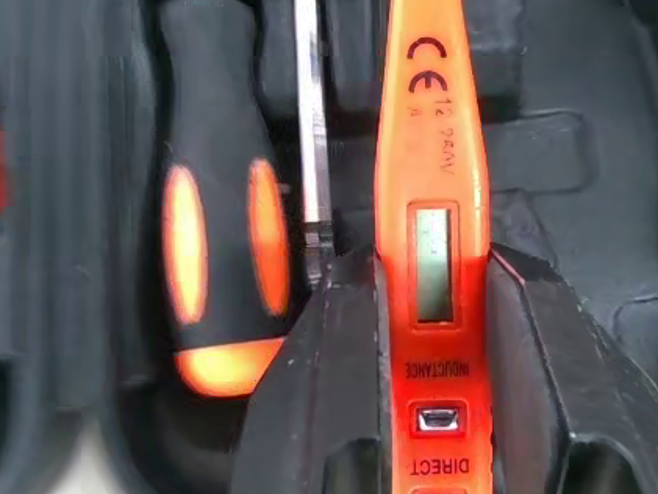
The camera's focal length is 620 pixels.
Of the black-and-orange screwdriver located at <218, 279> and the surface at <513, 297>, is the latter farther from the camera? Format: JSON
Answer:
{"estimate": false}
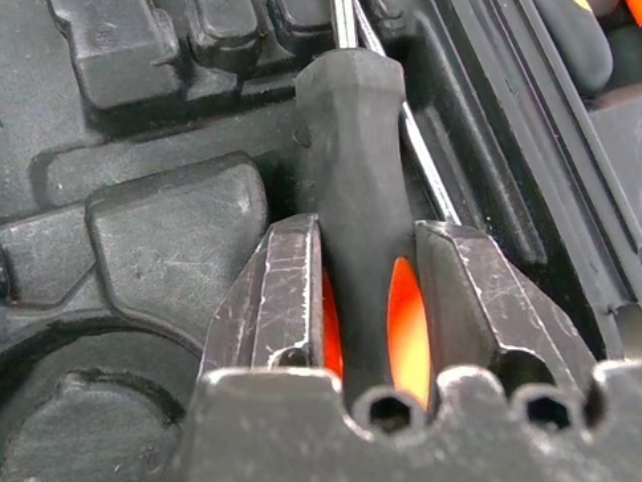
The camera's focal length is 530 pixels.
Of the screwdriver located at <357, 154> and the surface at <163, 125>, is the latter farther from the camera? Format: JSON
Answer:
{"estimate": true}
